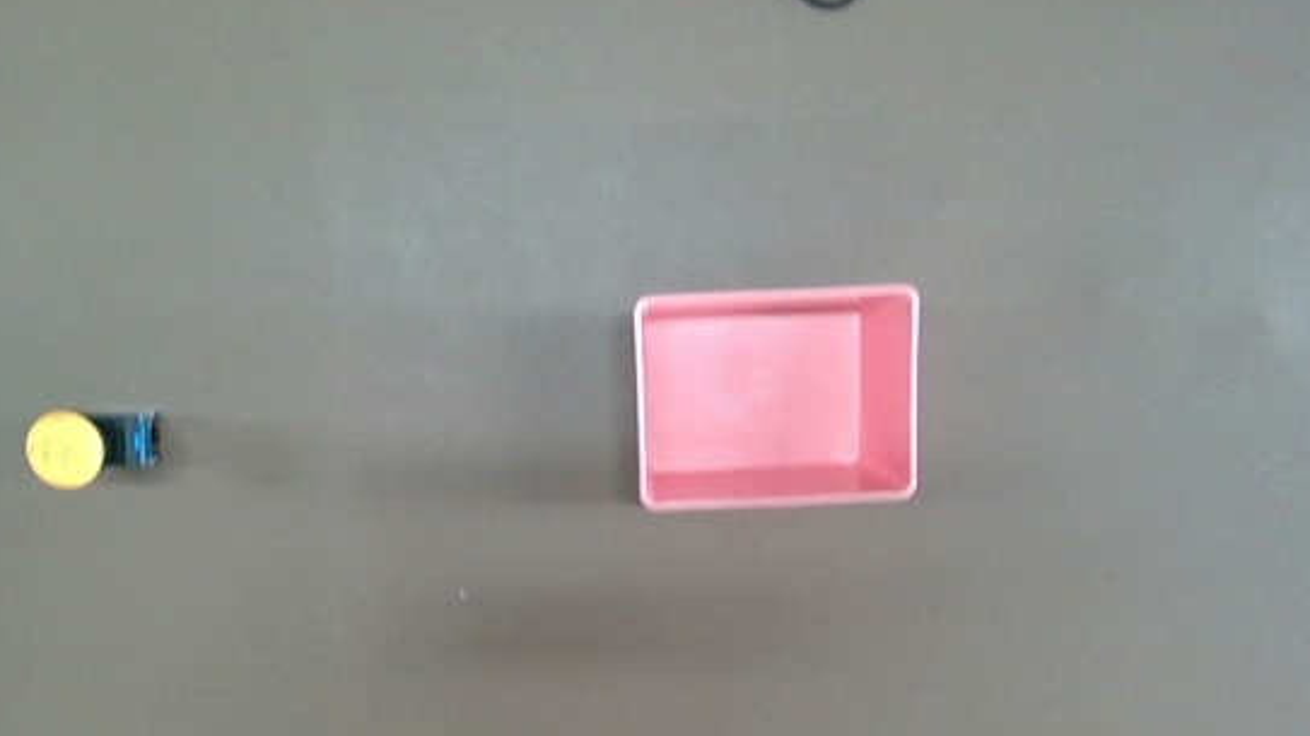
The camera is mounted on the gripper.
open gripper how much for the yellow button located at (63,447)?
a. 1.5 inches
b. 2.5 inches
a
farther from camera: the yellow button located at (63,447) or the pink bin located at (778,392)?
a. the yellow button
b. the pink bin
b
